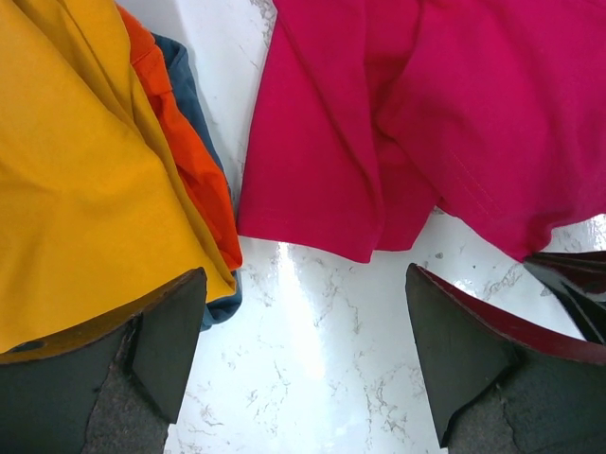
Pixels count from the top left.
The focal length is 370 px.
Q1. Find the distance between the point at (435, 374) and the camera.
A1. From where the picture was taken, the point at (435, 374) is about 0.115 metres away.

Q2. Find the distance between the point at (525, 54) and the camera.
A2. From where the picture was taken, the point at (525, 54) is about 0.229 metres away.

Q3. Find the distance between the point at (149, 215) and the camera.
A3. From where the picture was taken, the point at (149, 215) is about 0.192 metres away.

Q4. Find the distance between the point at (15, 48) and the camera.
A4. From where the picture was taken, the point at (15, 48) is about 0.155 metres away.

Q5. Find the distance between the point at (248, 272) and the camera.
A5. From where the picture was taken, the point at (248, 272) is about 0.280 metres away.

Q6. Find the distance between the point at (153, 262) and the camera.
A6. From where the picture was taken, the point at (153, 262) is about 0.196 metres away.

